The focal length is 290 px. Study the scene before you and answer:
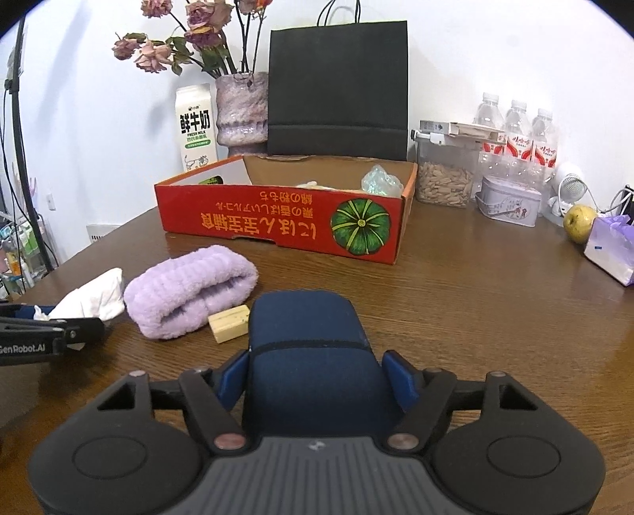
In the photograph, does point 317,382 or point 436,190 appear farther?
point 436,190

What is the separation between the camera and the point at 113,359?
0.584ft

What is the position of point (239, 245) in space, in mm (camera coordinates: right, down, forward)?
(-93, -47, 333)

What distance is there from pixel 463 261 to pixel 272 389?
26.8cm

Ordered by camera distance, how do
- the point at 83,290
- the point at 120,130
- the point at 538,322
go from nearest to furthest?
the point at 83,290 → the point at 538,322 → the point at 120,130

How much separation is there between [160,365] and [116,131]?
92.9 cm

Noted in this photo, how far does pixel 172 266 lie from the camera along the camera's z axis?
0.21 meters

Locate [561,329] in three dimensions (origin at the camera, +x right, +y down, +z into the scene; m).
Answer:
(0.218, 0.039, 0.197)

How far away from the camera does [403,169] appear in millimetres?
431

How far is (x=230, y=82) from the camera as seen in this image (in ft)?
1.42

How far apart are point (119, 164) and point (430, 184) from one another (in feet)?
3.05

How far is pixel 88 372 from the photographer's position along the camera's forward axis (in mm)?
164

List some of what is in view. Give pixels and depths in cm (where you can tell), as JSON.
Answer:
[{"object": "pear", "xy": [578, 223]}, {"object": "purple packet", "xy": [612, 249]}, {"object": "tin", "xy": [508, 202], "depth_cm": 40.1}, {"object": "dark blue case", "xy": [309, 356], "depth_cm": 12.1}]

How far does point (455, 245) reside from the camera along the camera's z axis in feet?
1.09

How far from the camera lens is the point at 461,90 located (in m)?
0.43

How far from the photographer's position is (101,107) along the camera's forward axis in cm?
64.9

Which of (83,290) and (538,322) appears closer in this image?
(83,290)

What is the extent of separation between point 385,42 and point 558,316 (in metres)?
0.45
